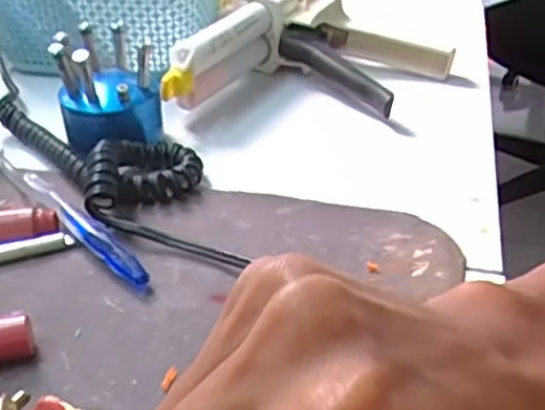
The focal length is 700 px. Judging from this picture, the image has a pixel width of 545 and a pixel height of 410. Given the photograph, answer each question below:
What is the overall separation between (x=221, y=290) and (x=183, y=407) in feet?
0.550

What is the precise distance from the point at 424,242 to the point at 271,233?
0.249 ft

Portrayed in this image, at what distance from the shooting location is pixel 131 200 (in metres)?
0.365

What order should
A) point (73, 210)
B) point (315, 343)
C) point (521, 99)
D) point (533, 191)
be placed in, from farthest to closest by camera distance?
point (521, 99) > point (533, 191) > point (73, 210) > point (315, 343)

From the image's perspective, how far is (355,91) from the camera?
46.3cm

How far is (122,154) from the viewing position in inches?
15.02

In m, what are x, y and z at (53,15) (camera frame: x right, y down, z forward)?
(-0.149, -0.129, 0.478)

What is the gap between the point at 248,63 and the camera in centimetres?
51.6

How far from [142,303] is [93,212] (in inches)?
2.37

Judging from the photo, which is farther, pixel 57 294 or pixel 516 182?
pixel 516 182

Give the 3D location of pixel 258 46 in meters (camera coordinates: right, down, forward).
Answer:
(-0.010, -0.113, 0.503)

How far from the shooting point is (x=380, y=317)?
145 mm

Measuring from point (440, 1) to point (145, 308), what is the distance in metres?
0.458

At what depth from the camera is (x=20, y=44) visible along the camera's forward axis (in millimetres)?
499

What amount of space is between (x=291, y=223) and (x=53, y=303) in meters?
0.122

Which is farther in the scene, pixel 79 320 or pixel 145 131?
pixel 145 131

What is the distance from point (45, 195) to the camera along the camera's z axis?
1.184ft

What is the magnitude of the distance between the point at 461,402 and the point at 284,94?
38.6cm

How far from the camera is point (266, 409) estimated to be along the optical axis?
131 millimetres

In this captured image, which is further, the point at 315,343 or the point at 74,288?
the point at 74,288

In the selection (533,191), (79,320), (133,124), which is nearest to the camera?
(79,320)

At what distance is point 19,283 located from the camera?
0.319 meters

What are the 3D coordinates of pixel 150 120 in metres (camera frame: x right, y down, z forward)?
(-0.072, -0.050, 0.413)
